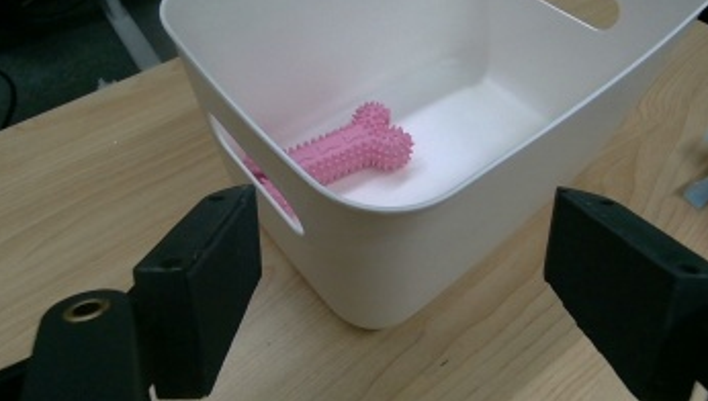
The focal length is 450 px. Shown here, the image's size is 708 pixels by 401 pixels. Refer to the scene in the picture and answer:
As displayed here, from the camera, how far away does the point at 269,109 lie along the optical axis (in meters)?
0.311

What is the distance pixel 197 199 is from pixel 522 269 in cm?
23.2

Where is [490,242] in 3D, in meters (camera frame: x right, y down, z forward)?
(0.082, 0.025, 0.267)

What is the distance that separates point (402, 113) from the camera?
364 mm

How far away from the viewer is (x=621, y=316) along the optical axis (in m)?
0.071

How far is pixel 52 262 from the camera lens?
0.293 metres

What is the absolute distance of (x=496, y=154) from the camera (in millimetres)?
343

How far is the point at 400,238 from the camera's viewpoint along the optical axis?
6.37 inches

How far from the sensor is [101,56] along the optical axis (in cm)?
142.4

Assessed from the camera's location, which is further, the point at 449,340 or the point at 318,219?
the point at 449,340

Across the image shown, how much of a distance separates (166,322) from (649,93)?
45.6 centimetres

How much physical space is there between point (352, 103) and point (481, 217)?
0.194 meters

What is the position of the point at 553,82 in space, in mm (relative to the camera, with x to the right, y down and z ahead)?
(157, -92, 343)

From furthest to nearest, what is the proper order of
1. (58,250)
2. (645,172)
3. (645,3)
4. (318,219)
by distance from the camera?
(645,172), (58,250), (645,3), (318,219)

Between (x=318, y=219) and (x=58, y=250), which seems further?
(x=58, y=250)

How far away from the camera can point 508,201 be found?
21.3 centimetres

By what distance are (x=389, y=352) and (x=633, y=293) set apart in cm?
21.1

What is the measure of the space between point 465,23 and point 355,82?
0.109 metres

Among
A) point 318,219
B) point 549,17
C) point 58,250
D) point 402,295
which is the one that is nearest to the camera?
point 318,219

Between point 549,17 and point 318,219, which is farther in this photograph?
point 549,17

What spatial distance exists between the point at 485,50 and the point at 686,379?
355 millimetres

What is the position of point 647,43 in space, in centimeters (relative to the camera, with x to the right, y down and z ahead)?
(18.5, -9.9, 27.3)

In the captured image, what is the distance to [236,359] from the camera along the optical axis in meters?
0.260
